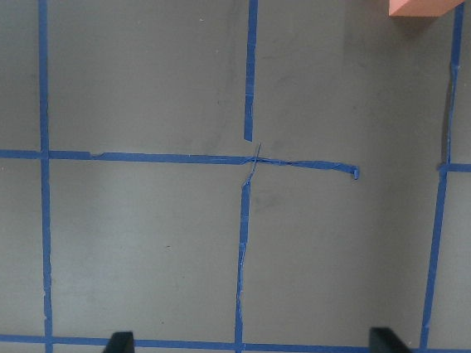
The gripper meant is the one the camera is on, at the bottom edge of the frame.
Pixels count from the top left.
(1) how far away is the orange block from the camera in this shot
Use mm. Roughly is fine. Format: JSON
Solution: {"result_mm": 426}
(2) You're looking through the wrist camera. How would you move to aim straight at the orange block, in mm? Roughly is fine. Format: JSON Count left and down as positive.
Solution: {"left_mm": -191, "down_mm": -238}
